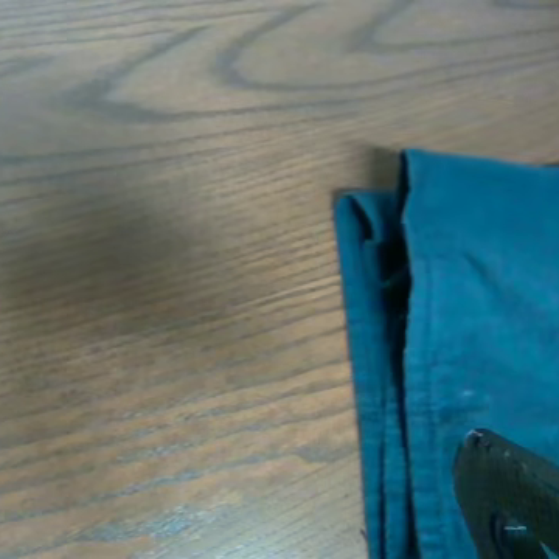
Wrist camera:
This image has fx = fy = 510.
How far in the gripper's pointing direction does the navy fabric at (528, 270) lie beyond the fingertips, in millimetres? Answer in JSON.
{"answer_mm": 204}
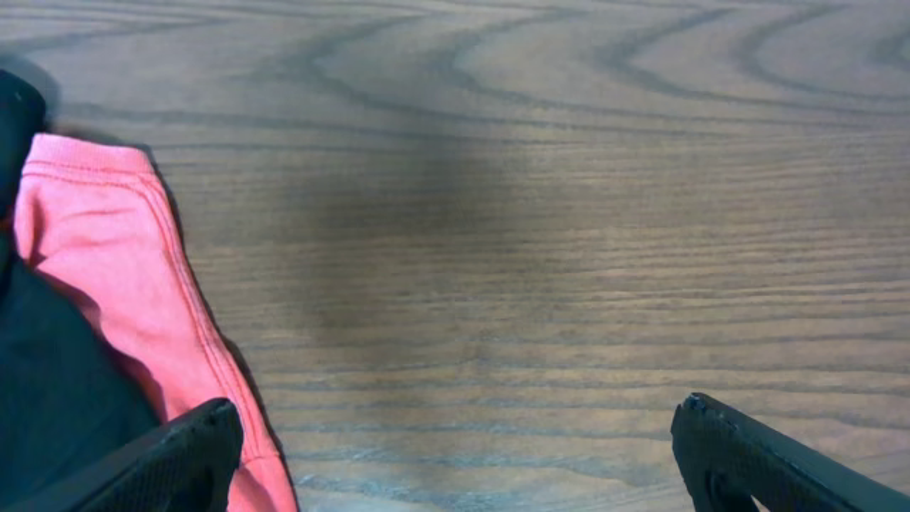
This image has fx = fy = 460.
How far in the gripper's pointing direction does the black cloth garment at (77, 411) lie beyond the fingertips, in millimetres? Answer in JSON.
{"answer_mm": 78}
